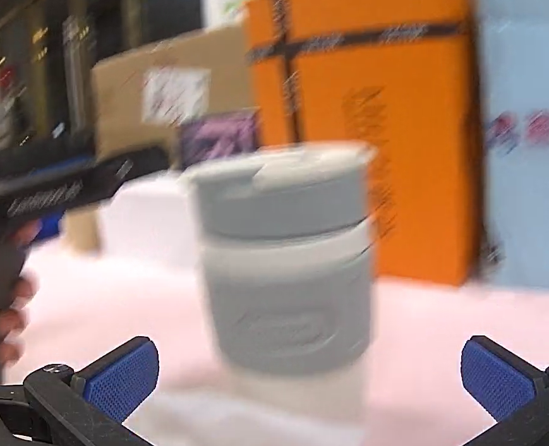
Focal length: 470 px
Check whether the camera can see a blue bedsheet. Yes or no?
no
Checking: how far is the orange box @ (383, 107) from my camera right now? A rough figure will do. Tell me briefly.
Roughly 379 millimeters.
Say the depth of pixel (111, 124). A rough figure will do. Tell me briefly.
Roughly 717 millimeters from the viewpoint.
